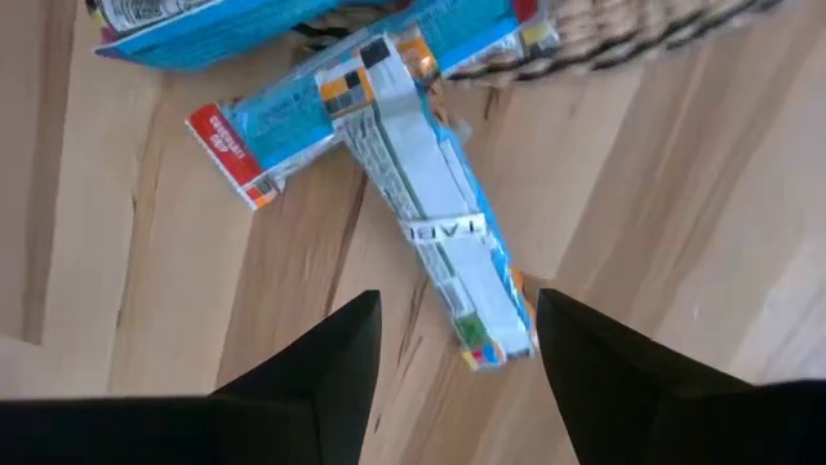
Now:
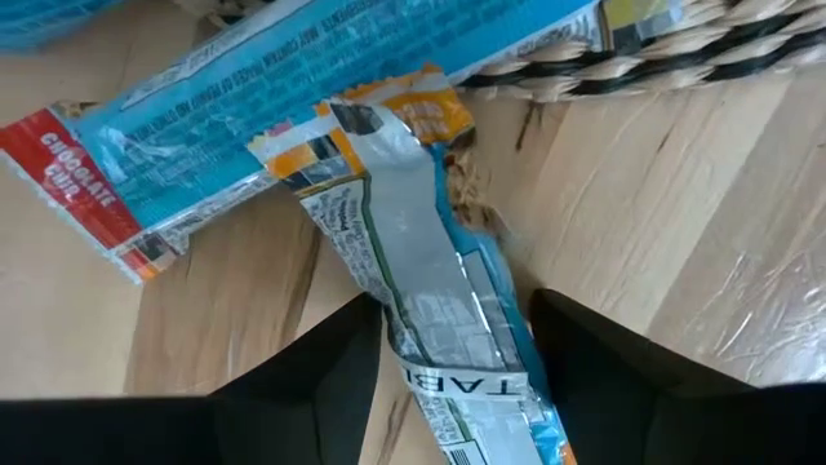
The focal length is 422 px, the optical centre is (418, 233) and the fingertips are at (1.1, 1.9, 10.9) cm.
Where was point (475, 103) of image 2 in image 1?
[457, 91]
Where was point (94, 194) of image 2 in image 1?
[234, 152]
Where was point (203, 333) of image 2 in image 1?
[290, 248]
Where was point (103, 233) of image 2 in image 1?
[238, 175]
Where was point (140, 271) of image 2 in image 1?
[256, 201]
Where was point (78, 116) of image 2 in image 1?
[232, 105]
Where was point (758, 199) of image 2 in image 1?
[634, 141]
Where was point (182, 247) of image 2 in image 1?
[282, 186]
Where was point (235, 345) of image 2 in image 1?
[310, 257]
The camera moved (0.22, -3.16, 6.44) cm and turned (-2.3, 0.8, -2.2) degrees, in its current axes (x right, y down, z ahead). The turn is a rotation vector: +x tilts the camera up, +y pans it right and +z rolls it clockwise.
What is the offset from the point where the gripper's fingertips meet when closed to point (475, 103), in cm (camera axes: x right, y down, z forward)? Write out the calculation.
Same point in image 1: (457, 91)
Lens distortion: small
Without the rotation = (457, 91) rotated by (2.3, -0.8, 2.2) degrees = (457, 74)
Shift in y = 74 − 103 = -29 px
Pixels from centre = 74 − 233 = -159 px
Depth = (focal length × move down − pixels from centre × move ahead) ÷ shift = (422 × (-3.16) − (-159) × 6.44) ÷ (-29) = (-1333.52 − (-1023.96)) ÷ (-29) = -309.56 ÷ (-29) = 10.7 cm
Right of the camera = (x − centre x) × depth ÷ focal length = (475 − 418) × 10.7 ÷ 422 = 1.4 cm
Down from the camera = (y − centre y) × depth ÷ focal length = (103 − 233) × 10.7 ÷ 422 = -3.3 cm
Offset = (right, down, depth) − fingertips = (1.4, -3.3, 10.7) − (1.1, 1.9, 10.9) = (0.3, -5.2, -0.2) cm
Between the fingers? no
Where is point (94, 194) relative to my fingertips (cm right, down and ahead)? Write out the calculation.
Same point in image 1: (234, 152)
Lens distortion: small
Without the rotation = (234, 152) rotated by (2.3, -0.8, 2.2) degrees = (229, 126)
Shift in x = 229 − 94 = 135 px
Pixels from centre = 229 − 418 = -189 px
Depth = (focal length × move right − pixels from centre × move ahead) ÷ shift = (422 × 0.22 − (-189) × 6.44) ÷ 135 = (92.84 − (-1217.16)) ÷ 135 = 1310 ÷ 135 = 9.7 cm
Right of the camera ≈ -7.6 cm
Down from the camera ≈ -0.9 cm
Offset = (right, down, depth) − fingertips = (-7.6, -0.9, 9.7) − (1.1, 1.9, 10.9) = (-8.7, -2.8, -1.2) cm
Between the fingers? no
